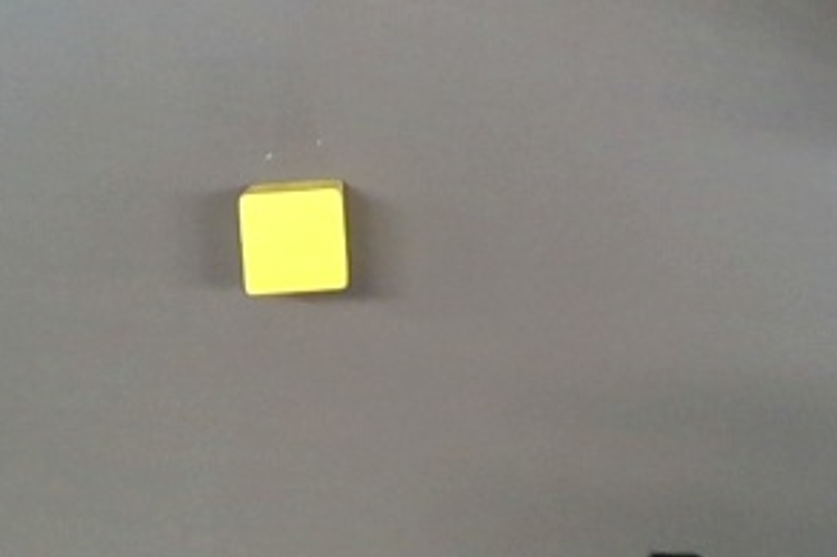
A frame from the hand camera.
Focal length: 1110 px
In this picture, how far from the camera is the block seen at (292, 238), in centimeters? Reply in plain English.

The estimated depth of the block seen at (292, 238) from the camera is 53.5 cm.

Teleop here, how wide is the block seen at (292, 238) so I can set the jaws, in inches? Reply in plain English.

Measured across, the block seen at (292, 238) comes to 2.1 in.

